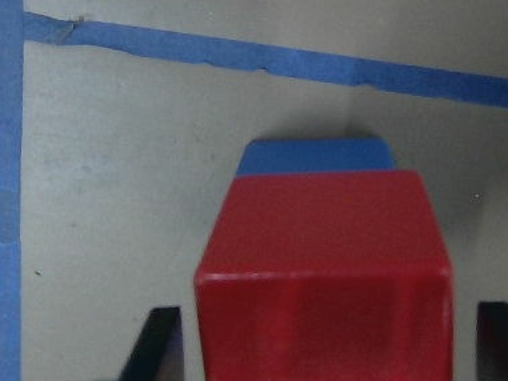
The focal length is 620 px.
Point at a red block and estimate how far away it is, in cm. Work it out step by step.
Position in the image: (324, 293)
Edge pixels: (196, 298), (451, 298)
Size in the image = 451 - 196 = 255 px
Actual size: about 4.9 cm
Distance from the camera = focal length * actual size / size in the image = 620 * 4.9 / 255 = 11.9 cm
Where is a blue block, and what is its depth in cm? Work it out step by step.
Position in the image: (342, 153)
Edge pixels: (242, 158), (390, 151)
Size in the image = sqrt((390 - 242)^2 + (158 - 151)^2) = 148 px
Actual size: about 4.8 cm
Distance from the camera = focal length * actual size / size in the image = 620 * 4.8 / 148 = 20.1 cm
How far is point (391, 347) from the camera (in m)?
0.121
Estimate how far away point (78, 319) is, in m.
0.241
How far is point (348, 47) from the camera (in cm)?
20.2
